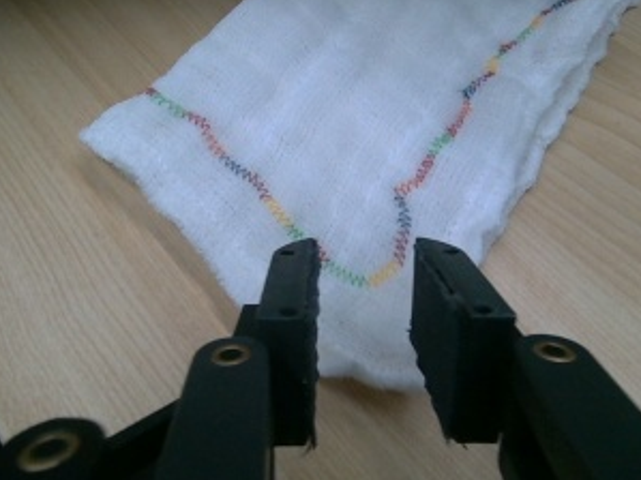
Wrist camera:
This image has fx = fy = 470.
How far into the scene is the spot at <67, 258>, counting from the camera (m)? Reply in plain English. It's 0.16 m away.
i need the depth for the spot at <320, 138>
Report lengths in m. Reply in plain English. It's 0.18 m away.
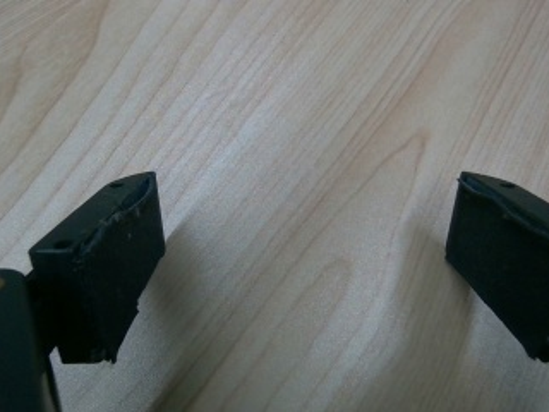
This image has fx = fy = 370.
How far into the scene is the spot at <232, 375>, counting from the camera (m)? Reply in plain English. It's 0.09 m away.
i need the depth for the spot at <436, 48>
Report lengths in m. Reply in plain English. It's 0.13 m away.
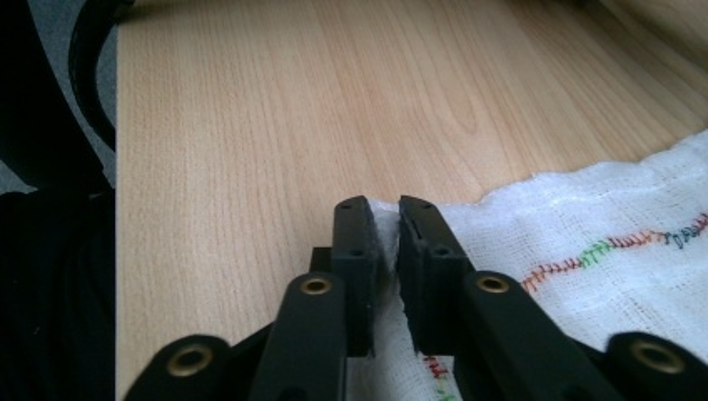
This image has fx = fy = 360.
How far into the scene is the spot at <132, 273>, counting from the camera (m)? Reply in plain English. It's 0.11 m away.
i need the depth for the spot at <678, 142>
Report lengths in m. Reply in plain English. It's 0.14 m away.
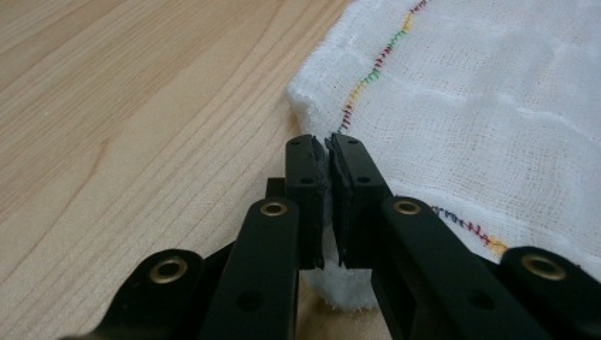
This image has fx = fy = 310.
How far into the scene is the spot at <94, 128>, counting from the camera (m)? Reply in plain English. It's 0.12 m away.
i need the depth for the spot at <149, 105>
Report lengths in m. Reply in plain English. It's 0.12 m away.
